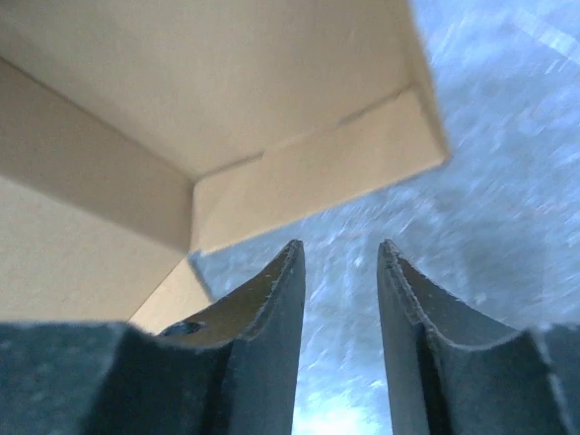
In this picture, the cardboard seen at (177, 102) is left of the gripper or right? left
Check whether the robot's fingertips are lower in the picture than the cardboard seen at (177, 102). yes
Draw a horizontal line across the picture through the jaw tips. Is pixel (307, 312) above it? no
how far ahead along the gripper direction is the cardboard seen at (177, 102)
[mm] 121
